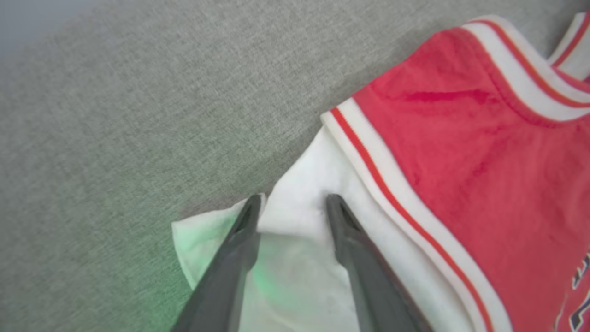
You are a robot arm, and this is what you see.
The camera sees point (x=155, y=37) at a depth of 10.1 cm.
The camera sees point (x=490, y=305) at a depth of 10.3 cm.
The camera sees point (x=61, y=76) at a depth of 9.5 cm.
The camera sees point (x=487, y=212) at a depth of 11.0 cm.
The camera sees point (x=426, y=144) at a depth of 10.9 cm.
The camera sees point (x=135, y=237) at a depth of 9.8 cm.
Relative to the camera, point (x=291, y=216) sits at a depth of 10.1 cm.
In the real scene, point (x=490, y=305) and point (x=487, y=212) are separated by 4.3 cm, point to point.
